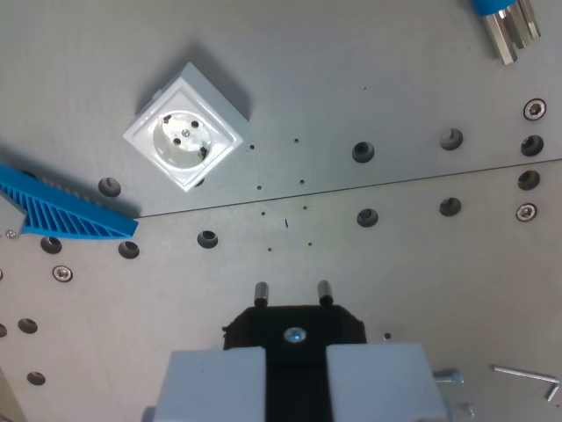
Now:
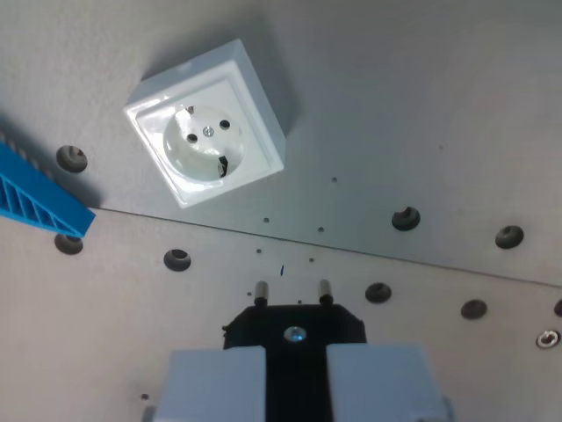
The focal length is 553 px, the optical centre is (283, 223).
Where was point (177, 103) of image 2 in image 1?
[154, 118]
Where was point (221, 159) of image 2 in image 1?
[201, 149]
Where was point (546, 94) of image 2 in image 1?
[427, 20]
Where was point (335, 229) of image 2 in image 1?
[313, 177]
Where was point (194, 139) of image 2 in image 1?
[178, 141]
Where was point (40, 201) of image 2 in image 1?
[95, 220]
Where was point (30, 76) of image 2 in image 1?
[63, 138]
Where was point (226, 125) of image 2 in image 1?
[196, 124]
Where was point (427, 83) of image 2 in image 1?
[333, 45]
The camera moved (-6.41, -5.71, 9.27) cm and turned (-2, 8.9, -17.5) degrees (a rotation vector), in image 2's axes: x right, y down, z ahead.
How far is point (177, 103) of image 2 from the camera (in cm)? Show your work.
Match in image 1: (154, 118)
Lens distortion: small
With the camera's turn undone = (154, 118) rotated by (2, -8.9, 17.5) degrees = (103, 44)
Disparity in x = 103 - 177 = -74 px
Pixels from centre = 103 - 283 = -180 px
Depth = (focal length × move right - pixels from centre × move ahead) / disparity = (553 × (-6.41) - (-180) × 9.27) / (-74) = (-3544.73 - (-1668.6)) / (-74) = -1876.13 / (-74) = 25.4 cm
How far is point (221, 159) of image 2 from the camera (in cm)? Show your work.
Match in image 1: (201, 149)
Lens distortion: small
With the camera's turn undone = (201, 149) rotated by (2, -8.9, 17.5) degrees = (142, 91)
Disparity in x = 142 - 221 = -79 px
Pixels from centre = 142 - 283 = -141 px
Depth = (focal length × move right - pixels from centre × move ahead) / disparity = (553 × (-6.41) - (-141) × 9.27) / (-79) = (-3544.73 - (-1307.07)) / (-79) = -2237.66 / (-79) = 28.3 cm
